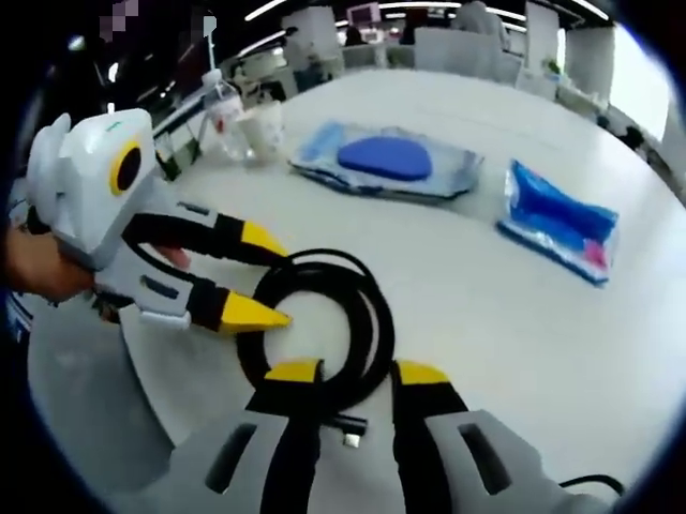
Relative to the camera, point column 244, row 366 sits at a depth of 130 millimeters.
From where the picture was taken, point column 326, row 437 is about 102 millimeters away.
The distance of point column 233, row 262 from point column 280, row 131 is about 201 millimeters.
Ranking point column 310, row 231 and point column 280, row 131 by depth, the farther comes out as point column 280, row 131.
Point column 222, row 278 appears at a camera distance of 184 millimeters.
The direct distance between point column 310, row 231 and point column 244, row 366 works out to 123 millimeters.
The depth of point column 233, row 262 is 193 millimeters.
